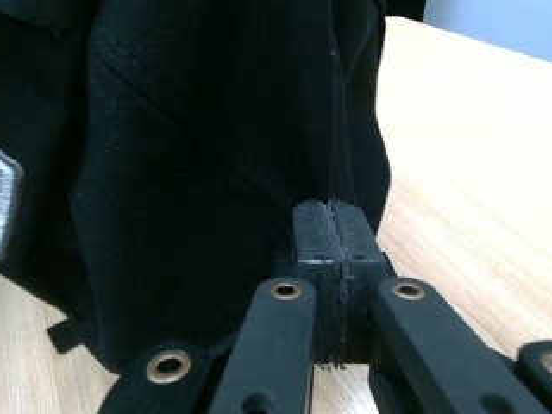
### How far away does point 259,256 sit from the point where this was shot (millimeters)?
124 millimeters

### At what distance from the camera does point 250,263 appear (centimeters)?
12.4 centimeters

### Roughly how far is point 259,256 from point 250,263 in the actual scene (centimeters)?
0.4 centimeters

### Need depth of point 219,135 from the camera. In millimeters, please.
92 millimeters

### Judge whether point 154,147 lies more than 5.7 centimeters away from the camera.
yes

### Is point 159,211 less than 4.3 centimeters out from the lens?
no

